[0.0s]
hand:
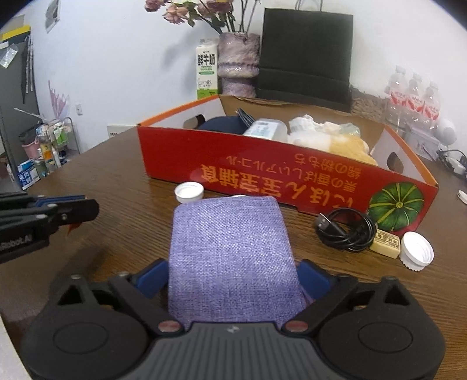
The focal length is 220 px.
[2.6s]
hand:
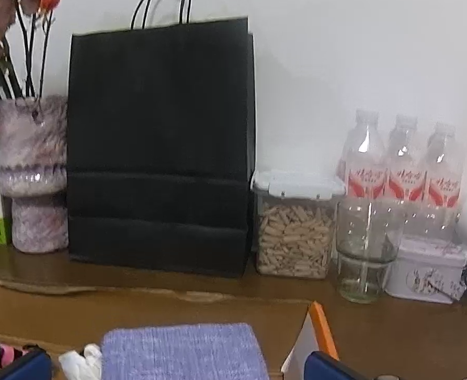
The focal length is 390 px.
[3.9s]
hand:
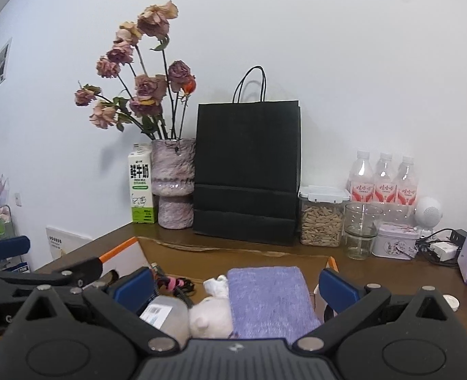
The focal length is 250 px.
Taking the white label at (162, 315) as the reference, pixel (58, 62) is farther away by 671 mm.
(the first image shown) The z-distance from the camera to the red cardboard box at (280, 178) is 197 mm.
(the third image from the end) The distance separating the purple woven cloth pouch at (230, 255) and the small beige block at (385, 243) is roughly 143 mm.
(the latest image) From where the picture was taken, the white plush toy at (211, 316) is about 256 mm away.
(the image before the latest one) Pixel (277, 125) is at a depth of 578 mm.
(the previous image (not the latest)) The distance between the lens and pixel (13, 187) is 508 mm.
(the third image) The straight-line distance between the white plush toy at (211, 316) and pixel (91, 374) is 242 mm.
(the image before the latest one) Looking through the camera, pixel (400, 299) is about 450 mm away.
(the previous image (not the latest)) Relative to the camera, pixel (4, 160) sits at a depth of 509 mm.
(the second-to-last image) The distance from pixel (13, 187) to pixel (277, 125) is 400 mm.
